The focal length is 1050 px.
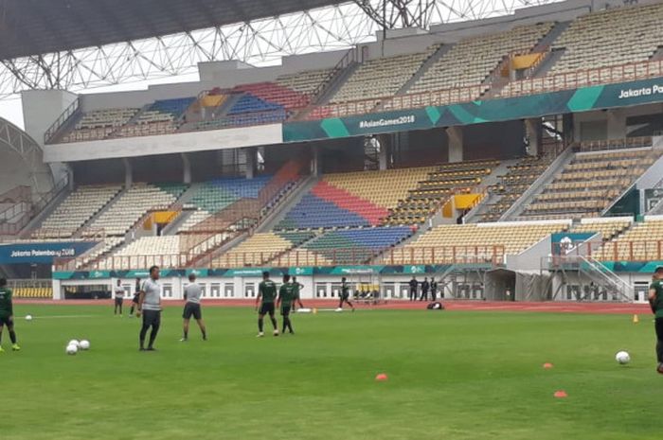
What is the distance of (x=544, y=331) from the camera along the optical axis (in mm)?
28594

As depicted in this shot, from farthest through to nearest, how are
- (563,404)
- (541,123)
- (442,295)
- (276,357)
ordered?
1. (541,123)
2. (442,295)
3. (276,357)
4. (563,404)

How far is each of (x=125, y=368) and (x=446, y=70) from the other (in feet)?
189

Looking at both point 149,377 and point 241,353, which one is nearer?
point 149,377

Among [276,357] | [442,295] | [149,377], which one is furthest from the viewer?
[442,295]

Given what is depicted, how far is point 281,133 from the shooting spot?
7531 centimetres

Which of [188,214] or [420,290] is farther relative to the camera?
[188,214]

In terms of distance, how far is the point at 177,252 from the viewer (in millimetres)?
71438

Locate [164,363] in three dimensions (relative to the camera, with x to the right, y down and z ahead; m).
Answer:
(-3.32, 2.86, 20.78)

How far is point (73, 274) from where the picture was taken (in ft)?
237

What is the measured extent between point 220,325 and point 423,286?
71.1 ft

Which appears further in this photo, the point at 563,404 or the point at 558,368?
the point at 558,368

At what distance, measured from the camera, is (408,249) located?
60562 mm

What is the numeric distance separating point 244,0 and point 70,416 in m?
67.8

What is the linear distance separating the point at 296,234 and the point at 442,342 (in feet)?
147

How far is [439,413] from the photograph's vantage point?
1353 cm

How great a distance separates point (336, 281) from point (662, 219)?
18.9m

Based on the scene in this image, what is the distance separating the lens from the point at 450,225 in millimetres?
62812

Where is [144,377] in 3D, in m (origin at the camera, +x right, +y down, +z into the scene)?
(-3.27, 2.75, 18.31)

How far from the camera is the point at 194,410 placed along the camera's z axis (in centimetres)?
1411

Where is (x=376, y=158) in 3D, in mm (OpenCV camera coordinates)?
(3319, -4542, 77250)

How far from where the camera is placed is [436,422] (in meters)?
12.8

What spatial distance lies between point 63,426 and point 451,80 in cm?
6212
